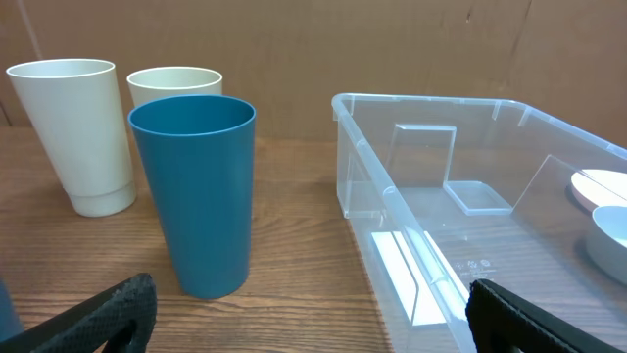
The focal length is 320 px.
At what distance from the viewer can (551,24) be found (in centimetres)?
53.4

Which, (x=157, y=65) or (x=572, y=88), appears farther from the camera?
(x=572, y=88)

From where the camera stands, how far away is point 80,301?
279 mm

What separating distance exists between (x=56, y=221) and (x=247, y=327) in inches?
10.88

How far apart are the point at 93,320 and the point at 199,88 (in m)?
0.259

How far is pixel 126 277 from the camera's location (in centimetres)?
30.6

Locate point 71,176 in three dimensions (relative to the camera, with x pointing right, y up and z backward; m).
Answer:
(-0.269, 0.001, -0.348)

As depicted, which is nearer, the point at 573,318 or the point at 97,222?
the point at 573,318

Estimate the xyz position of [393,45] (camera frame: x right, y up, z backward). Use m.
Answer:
(0.135, 0.226, -0.543)

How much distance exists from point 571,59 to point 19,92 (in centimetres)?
79.4

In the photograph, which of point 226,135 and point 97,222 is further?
point 97,222

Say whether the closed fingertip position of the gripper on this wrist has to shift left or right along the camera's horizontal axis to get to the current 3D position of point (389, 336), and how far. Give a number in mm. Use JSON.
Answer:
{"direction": "right", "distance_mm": 64}

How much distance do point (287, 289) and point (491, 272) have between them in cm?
21.8

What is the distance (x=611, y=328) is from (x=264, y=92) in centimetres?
54.7

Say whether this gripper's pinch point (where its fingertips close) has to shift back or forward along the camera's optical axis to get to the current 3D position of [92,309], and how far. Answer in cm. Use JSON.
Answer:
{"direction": "back", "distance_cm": 2.6}

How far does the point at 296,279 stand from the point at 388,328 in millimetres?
98

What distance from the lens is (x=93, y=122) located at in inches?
12.66

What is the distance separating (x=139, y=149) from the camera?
0.215 m

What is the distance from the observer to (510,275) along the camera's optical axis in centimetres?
33.8

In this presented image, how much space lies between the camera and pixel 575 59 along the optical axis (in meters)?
0.564

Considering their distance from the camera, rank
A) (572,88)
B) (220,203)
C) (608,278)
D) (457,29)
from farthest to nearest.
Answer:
(572,88), (457,29), (608,278), (220,203)

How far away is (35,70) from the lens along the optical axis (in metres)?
0.320

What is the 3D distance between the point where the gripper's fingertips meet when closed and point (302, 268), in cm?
24.5

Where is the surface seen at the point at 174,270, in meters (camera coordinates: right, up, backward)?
(-0.127, -0.084, -0.288)

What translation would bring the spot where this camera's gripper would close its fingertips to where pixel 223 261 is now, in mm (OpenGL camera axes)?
(-76, -38, -176)

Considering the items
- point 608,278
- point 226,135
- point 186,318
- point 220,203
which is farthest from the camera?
point 608,278

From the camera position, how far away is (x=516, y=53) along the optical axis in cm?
55.7
